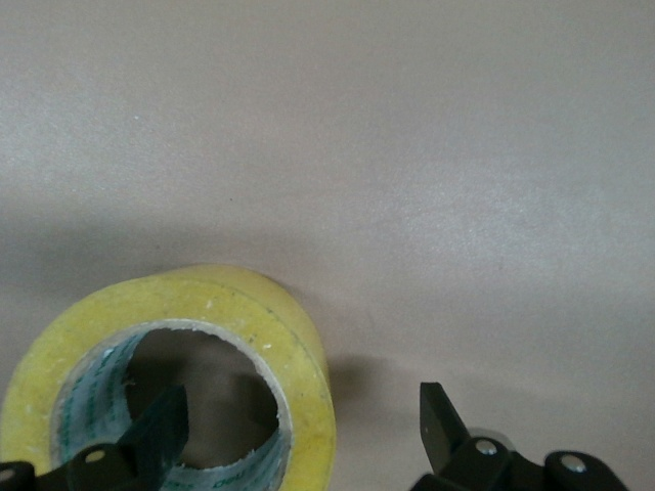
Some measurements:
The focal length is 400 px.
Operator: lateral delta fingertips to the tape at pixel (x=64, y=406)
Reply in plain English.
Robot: It's 75 mm to the left.
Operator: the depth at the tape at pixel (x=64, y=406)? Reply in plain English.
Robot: That's 127 mm.
